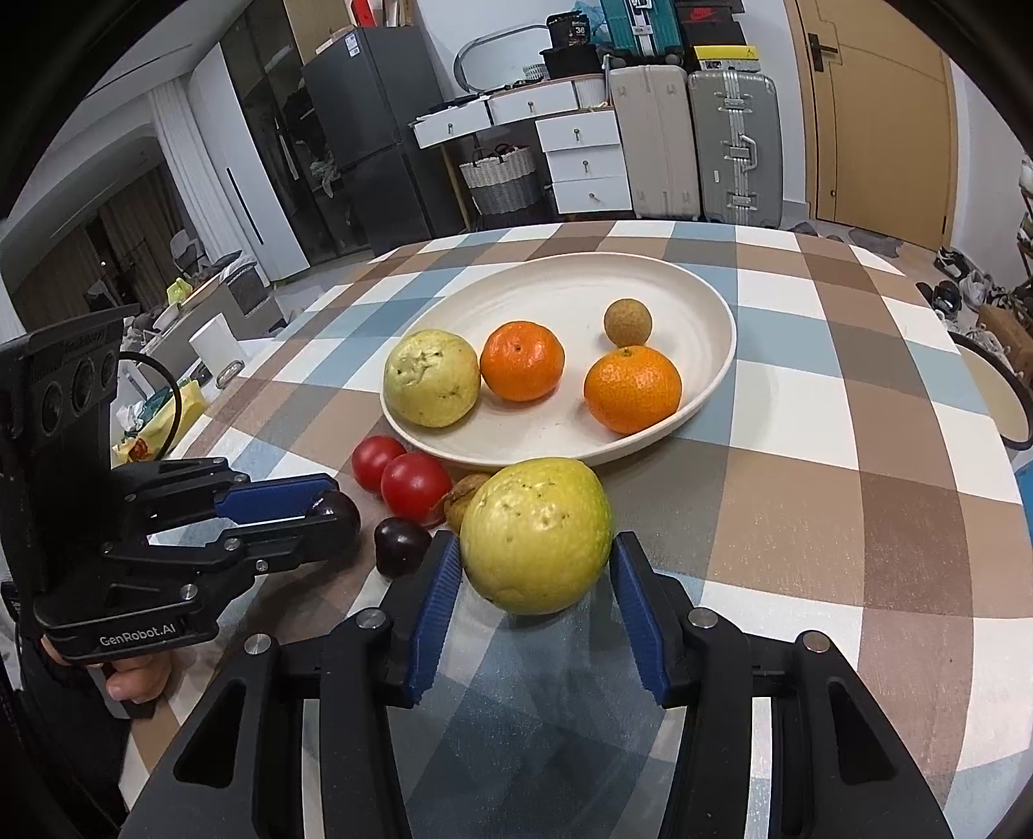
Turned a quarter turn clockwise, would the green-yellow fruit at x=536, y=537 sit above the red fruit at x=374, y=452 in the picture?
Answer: no
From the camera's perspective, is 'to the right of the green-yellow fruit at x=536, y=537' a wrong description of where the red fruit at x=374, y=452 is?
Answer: yes
